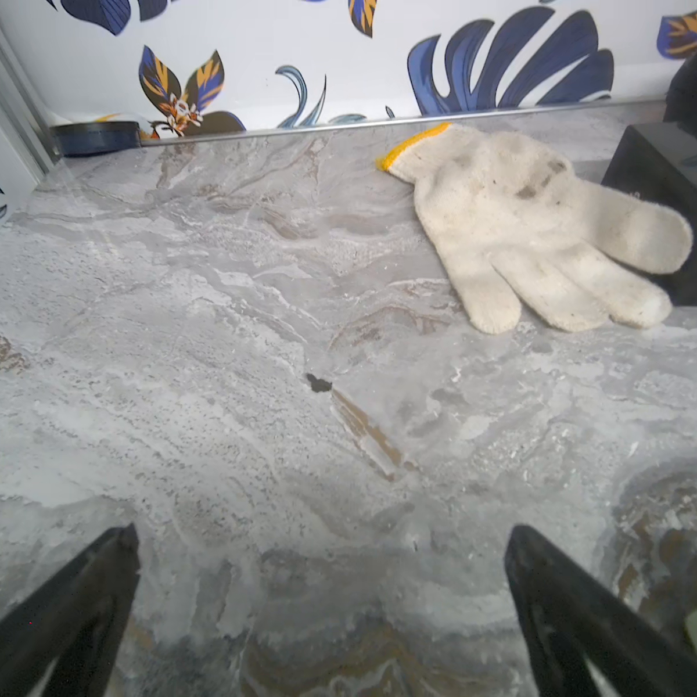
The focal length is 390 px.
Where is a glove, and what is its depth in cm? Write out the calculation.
Position in the image: (532, 242)
Endpoints: (398, 178), (666, 316)
Apparent size = sqrt((666 - 398)**2 + (316 - 178)**2) = 301 px
Actual size ~ 18.6 cm
Distance = focal length * actual size / apparent size = 390 * 18.6 / 301 = 24.1 cm
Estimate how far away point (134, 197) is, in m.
0.327
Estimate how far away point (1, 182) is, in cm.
34.5
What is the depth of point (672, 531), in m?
0.140
